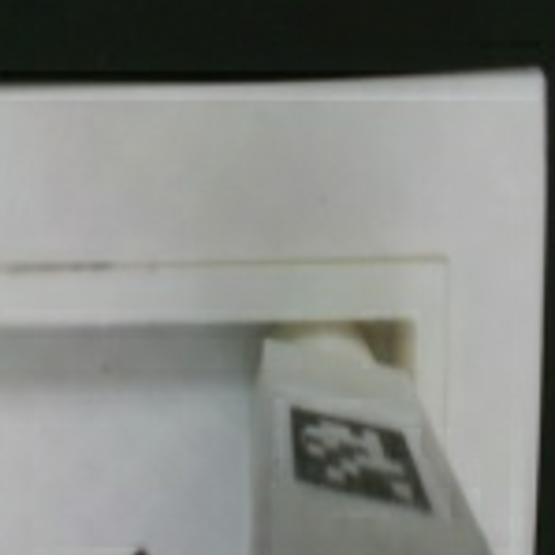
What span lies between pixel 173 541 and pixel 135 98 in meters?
0.07

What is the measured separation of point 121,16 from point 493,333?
9.6 cm

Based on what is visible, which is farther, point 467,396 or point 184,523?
point 184,523

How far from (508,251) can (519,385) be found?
0.056 feet

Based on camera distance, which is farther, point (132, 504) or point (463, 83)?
point (132, 504)

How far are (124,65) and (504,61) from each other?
94mm

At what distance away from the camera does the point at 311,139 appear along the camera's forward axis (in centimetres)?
11.9

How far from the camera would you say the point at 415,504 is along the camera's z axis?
0.273ft

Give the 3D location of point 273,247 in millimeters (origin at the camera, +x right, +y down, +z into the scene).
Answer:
(-1, -3, 121)

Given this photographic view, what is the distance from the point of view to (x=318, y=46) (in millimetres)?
146

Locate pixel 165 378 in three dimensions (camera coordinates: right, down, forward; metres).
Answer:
(-0.028, 0.014, 0.150)

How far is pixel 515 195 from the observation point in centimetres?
12.1

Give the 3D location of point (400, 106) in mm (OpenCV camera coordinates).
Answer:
(25, -20, 119)

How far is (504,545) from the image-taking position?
128mm

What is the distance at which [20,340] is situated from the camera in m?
0.15

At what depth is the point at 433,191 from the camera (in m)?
0.12

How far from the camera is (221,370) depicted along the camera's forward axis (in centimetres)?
15.0

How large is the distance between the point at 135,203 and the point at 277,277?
3.0 centimetres

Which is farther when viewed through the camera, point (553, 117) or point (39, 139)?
point (553, 117)

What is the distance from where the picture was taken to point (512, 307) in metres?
0.12

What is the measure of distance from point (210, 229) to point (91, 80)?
0.149ft
